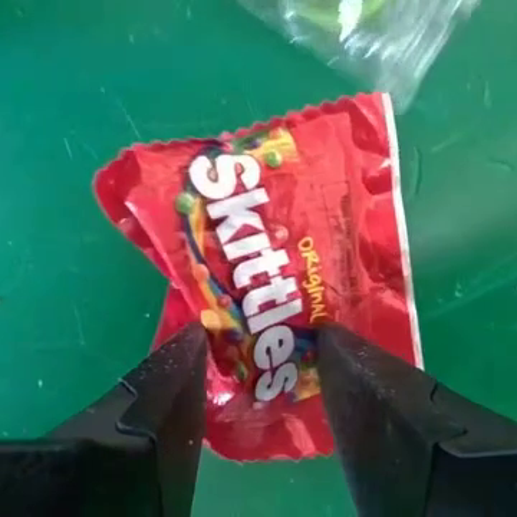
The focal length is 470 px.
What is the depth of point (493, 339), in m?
0.112
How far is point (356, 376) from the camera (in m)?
0.083
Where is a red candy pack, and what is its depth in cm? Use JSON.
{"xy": [257, 208], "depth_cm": 10.4}
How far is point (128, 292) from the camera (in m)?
0.124
